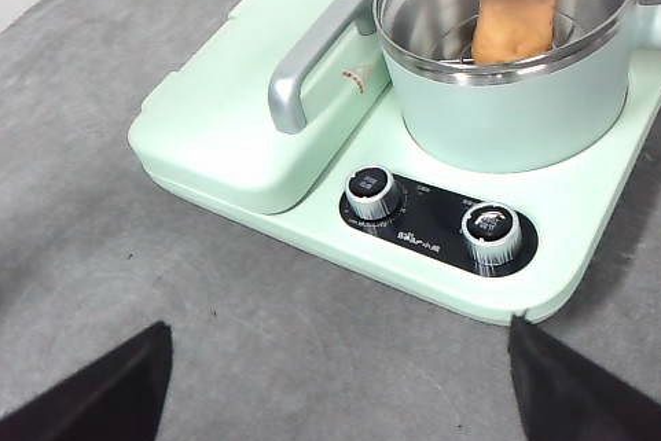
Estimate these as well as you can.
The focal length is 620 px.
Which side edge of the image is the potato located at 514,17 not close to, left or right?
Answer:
left
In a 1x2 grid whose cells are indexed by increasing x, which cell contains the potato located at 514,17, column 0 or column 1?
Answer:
column 1
